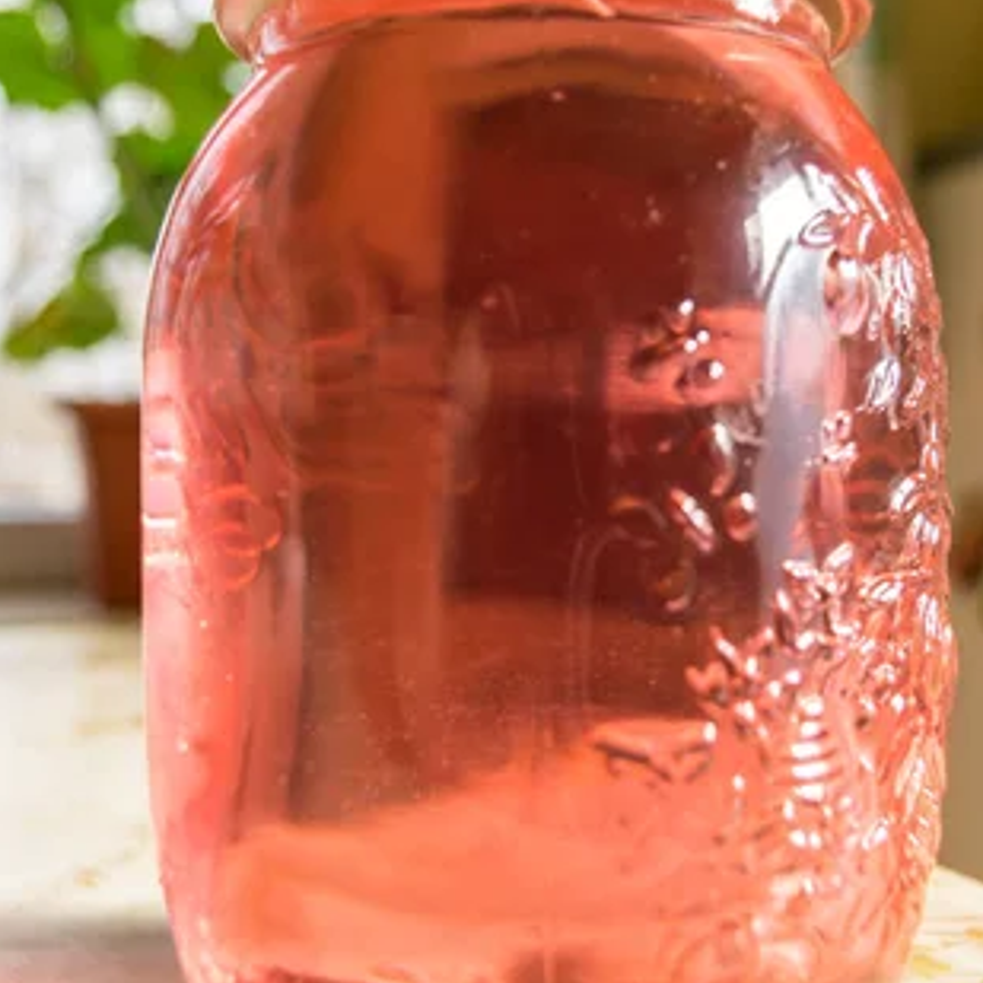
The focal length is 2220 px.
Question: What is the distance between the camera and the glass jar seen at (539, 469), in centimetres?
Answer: Its depth is about 26.0 cm.

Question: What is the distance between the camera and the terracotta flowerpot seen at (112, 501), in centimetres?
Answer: Its depth is about 83.3 cm.

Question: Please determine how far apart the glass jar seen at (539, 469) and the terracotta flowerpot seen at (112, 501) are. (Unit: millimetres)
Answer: 596 mm

